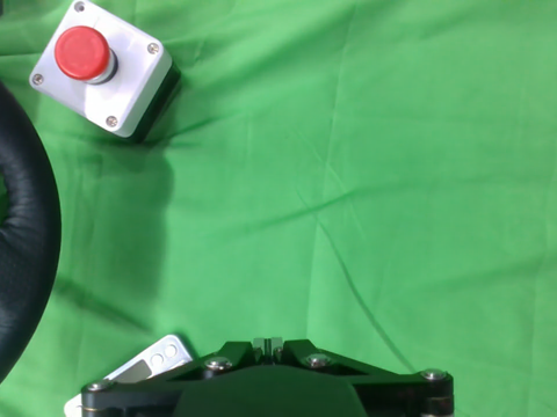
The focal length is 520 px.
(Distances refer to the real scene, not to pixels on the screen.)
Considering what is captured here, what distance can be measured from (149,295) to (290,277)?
0.114 metres

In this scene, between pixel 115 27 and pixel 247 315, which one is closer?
pixel 115 27

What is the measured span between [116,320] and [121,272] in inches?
1.48

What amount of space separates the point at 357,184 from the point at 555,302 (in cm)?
18.2

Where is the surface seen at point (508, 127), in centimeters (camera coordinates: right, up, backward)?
(18.5, 6.5, -42.2)

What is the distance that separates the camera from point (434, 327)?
16.44 inches

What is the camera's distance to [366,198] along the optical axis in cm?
42.0

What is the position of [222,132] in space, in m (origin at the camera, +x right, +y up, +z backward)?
(-0.045, 0.061, -0.420)

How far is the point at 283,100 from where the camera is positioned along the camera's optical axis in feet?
1.380

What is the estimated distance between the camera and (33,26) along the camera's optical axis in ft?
1.359

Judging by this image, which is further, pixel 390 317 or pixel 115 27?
pixel 390 317

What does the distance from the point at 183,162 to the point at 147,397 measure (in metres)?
0.318

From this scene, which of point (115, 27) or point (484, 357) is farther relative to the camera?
point (484, 357)

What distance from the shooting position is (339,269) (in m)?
0.418

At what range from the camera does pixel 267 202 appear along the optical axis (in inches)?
16.52

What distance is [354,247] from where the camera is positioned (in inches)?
16.49

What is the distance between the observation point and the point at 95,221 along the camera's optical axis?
41.9 centimetres

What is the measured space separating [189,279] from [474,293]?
226 mm

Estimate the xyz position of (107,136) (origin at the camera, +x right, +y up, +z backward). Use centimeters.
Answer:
(-13.7, 5.8, -41.9)

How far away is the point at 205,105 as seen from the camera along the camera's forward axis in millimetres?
420

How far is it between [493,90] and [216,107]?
22.3 cm
